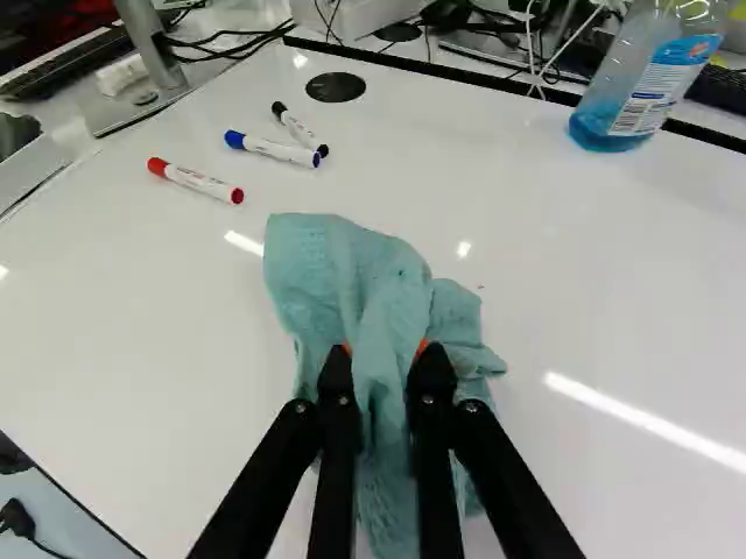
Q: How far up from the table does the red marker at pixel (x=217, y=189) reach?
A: 1.6 cm
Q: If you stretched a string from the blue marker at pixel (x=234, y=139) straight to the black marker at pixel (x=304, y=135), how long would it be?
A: 8.1 cm
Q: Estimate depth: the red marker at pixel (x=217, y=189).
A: 27.7 cm
